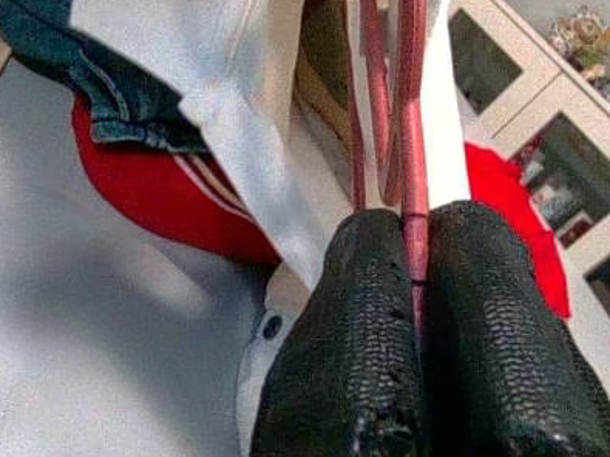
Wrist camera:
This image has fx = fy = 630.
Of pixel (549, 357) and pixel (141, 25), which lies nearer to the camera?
pixel (549, 357)

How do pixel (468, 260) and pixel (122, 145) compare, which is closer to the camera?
pixel (468, 260)

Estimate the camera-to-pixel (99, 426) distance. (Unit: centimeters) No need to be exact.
approximately 22 cm

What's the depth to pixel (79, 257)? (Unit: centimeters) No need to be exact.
approximately 26 cm

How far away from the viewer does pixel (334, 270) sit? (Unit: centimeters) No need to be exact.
approximately 8 cm

